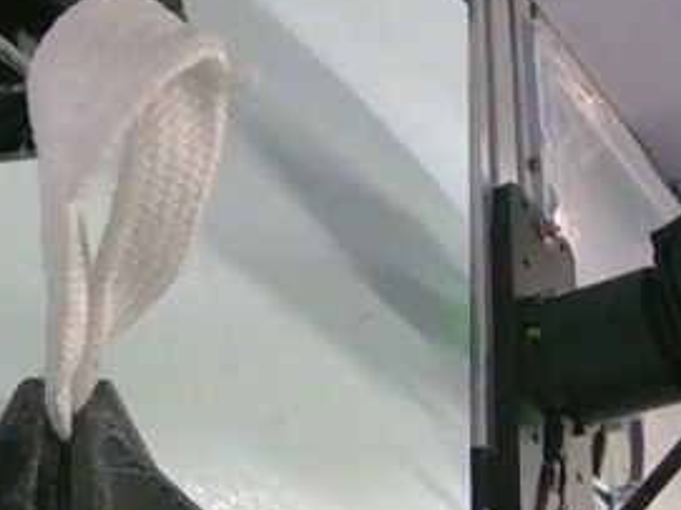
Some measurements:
Input: Tell me the distance from the viewpoint to point (491, 169). Use centimetres. Just the number.
Output: 61.2
Input: closer to camera: point (539, 262) or point (378, 197)?
Output: point (378, 197)
Input: Kindly provide the distance between point (360, 310) and point (539, 262). Use centimetres. Just the number.
Output: 16.7
Input: In this picture, how far from the camera is point (41, 506)? Use centimetres. Just the number.
Output: 9.3
Input: Does point (435, 388) lie farther from the camera than point (154, 262)? True or false?
Output: True
